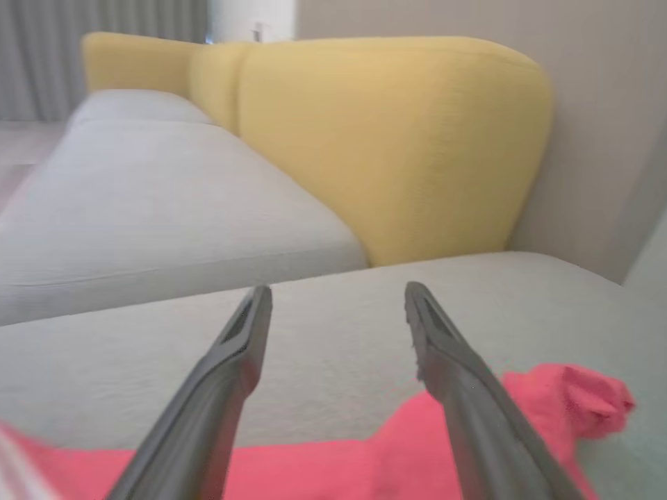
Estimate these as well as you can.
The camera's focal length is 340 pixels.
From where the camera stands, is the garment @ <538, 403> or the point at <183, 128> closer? the garment @ <538, 403>
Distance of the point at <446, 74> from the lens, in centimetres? approx. 53.0 cm
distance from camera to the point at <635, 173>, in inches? approx. 22.0 in
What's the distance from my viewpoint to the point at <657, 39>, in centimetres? approx. 50.6 cm
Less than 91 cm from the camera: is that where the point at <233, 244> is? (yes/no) yes
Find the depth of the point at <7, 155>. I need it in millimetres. approx. 1859 mm
